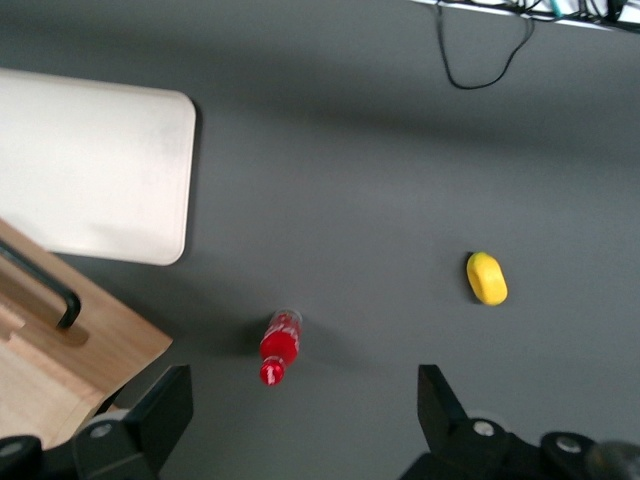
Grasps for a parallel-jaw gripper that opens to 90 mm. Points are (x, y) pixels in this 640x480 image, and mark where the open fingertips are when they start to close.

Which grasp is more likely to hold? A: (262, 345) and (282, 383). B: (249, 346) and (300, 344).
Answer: A

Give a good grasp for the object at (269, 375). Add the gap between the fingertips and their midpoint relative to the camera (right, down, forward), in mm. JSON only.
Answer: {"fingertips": [[255, 359], [293, 369]], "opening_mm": 48, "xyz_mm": [-62, 155, 481]}

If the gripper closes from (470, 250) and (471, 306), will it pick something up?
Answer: No

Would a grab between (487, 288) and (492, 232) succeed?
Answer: No

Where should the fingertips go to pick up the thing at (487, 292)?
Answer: [[464, 291], [504, 264]]

